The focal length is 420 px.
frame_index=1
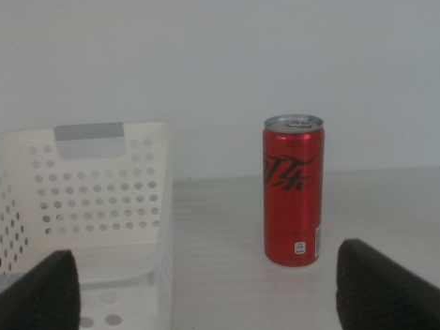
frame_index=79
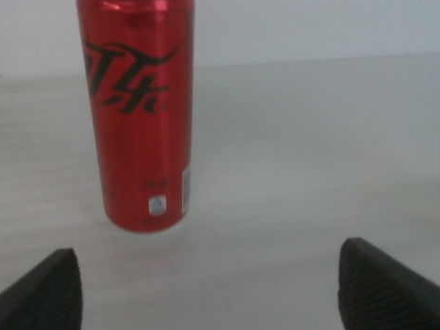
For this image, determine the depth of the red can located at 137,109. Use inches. 8.3 in
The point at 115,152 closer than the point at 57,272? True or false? false
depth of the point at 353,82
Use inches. 19.7 in
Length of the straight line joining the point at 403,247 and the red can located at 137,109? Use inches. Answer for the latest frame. 7.7 in
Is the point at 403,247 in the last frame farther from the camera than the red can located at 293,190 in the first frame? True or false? false
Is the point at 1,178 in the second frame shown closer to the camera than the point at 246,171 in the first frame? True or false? true
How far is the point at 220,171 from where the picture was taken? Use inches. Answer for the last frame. 13.4 in
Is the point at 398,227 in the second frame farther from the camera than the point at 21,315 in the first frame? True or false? true
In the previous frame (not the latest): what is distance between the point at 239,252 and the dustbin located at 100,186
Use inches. 6.7 in
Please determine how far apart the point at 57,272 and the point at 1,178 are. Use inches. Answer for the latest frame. 9.8 in
